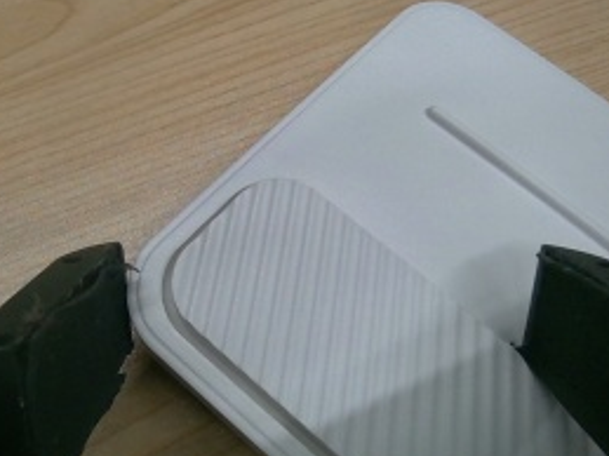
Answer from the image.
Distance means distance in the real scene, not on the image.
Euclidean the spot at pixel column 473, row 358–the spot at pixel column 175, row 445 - 2.4in.
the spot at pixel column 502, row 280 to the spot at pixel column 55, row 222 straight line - 4.0in.
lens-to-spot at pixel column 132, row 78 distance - 5.3in.
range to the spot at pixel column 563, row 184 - 4.8in.
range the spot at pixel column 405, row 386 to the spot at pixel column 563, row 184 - 2.5in.
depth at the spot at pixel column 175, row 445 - 4.0in.
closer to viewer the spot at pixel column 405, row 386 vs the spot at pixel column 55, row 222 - The spot at pixel column 405, row 386.
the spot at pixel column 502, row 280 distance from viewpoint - 4.3in.
